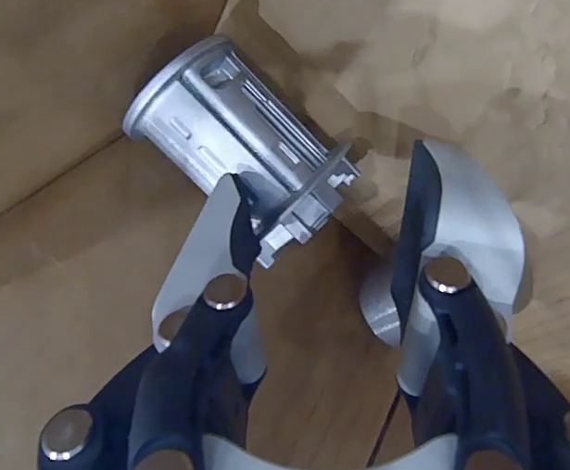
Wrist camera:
Q: Determine whether the silver ribbed metal cylinder at (235, 126) is positioned at a distance of less than 24 cm from the camera.
A: Yes B: No
A: A: Yes
Q: Point (221, 243) is it farther from camera than point (213, 63)?
A: No B: Yes
A: A: No
Q: camera to point (194, 57) distance pls
A: 7.7 cm B: 13.2 cm
A: B: 13.2 cm
Q: Which one's nearer, point (340, 71) or point (122, 166)?
A: point (340, 71) B: point (122, 166)
A: A: point (340, 71)
Q: Guess how far point (45, 320) is from the lens.
A: 25.2 cm B: 14.2 cm
A: B: 14.2 cm
Q: distance camera point (310, 425)
A: 16.3 cm B: 7.8 cm
A: A: 16.3 cm
Q: In the actual world, the silver ribbed metal cylinder at (235, 126) is how far from point (194, 57)? (Unit: centimeters)
A: 2.5 cm
